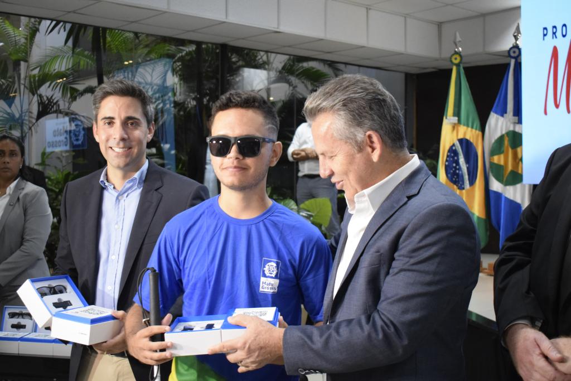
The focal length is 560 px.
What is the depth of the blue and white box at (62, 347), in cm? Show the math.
Edges: (58, 339), (58, 358)
Real span ≈ 8.6 cm
Span in the image = 358 − 339 = 19 px
Depth = focal length × real span / span in the image = 560 × 8.6 / 19 = 253.5 cm
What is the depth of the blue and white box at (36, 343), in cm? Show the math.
Edges: (18, 344), (53, 344)
Real span ≈ 16.7 cm
Span in the image = 53 − 18 = 35 px
Depth = focal length × real span / span in the image = 560 × 16.7 / 35 = 267.2 cm
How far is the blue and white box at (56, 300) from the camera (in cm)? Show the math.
Edges: (28, 311), (74, 283)
Real span ≈ 17.4 cm
Span in the image = √((74 − 28)² + (311 − 283)²) = 54 px
Depth = focal length × real span / span in the image = 560 × 17.4 / 54 = 180.4 cm
